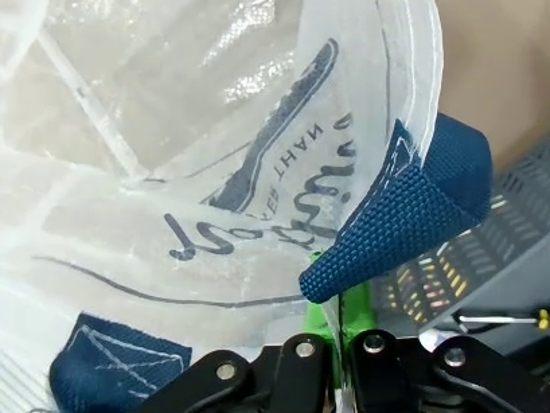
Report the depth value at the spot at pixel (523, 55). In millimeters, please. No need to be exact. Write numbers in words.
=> three hundred thirty-seven millimetres
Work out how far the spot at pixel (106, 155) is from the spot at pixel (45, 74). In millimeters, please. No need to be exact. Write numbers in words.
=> eighty-five millimetres
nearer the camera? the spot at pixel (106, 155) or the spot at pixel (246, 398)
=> the spot at pixel (246, 398)
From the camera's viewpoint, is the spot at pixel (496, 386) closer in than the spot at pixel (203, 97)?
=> yes
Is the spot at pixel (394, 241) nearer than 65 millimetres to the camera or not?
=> no
